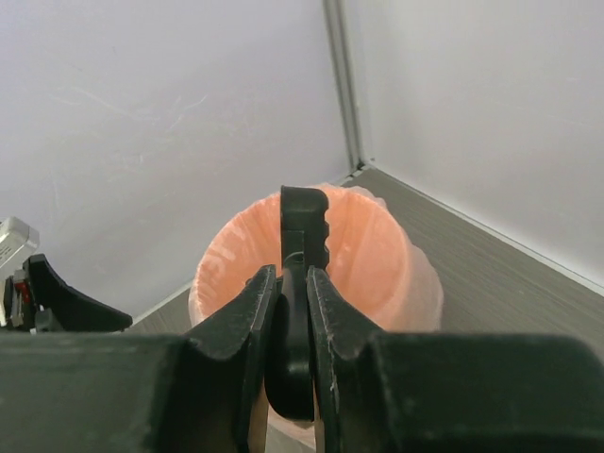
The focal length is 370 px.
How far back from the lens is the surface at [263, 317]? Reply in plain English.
About 3.7 inches.
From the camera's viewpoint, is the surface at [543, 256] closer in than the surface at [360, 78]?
yep
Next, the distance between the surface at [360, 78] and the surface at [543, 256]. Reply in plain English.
Somewhere around 18.5 inches.
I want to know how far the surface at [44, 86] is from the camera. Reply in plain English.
About 19.8 inches.
